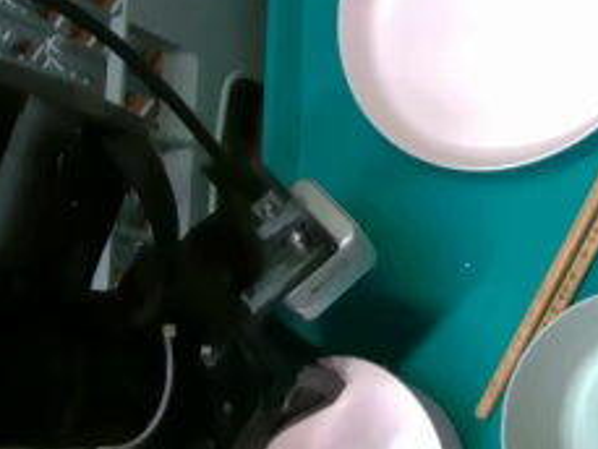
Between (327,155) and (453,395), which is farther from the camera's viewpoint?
(327,155)

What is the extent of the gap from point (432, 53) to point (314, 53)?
79 millimetres

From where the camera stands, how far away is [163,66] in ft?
1.589

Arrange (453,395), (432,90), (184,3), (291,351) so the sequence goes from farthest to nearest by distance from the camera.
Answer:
(184,3) > (432,90) > (453,395) > (291,351)

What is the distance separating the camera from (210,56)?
0.489 meters

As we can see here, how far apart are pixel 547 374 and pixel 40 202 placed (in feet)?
0.711

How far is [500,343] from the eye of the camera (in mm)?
403

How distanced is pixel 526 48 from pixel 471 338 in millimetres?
148

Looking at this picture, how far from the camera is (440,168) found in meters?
0.441

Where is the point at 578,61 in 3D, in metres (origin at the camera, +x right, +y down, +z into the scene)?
(0.136, -0.080, 0.402)

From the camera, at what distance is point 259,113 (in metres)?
0.515

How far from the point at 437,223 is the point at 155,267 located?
16.4cm

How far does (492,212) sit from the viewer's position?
417 millimetres

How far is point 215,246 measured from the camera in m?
0.342

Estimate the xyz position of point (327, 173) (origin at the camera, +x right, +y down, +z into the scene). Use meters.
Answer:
(0.018, -0.028, 0.482)

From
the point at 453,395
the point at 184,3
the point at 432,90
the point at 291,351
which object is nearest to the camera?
the point at 291,351

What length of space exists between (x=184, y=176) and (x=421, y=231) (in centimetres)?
12.9

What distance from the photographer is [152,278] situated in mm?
327

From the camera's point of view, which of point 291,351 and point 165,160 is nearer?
point 291,351

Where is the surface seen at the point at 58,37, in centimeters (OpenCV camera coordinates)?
(-15.1, -12.0, 60.2)

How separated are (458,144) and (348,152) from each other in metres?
0.070

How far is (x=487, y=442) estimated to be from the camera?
1.303ft
